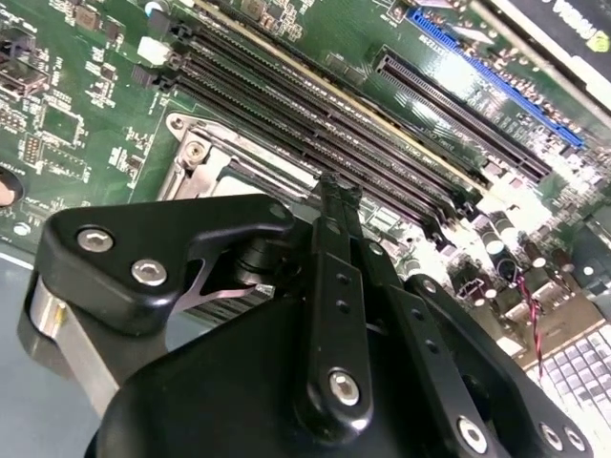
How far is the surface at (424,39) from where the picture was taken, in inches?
~5.6 inches
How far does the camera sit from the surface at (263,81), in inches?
~5.9 inches
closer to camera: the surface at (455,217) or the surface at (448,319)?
the surface at (448,319)
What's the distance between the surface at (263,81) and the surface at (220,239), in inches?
~3.3 inches
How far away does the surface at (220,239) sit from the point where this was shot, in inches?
~3.7 inches
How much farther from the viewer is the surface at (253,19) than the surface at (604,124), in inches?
~2.1 inches
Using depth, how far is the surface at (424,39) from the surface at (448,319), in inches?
~4.1 inches
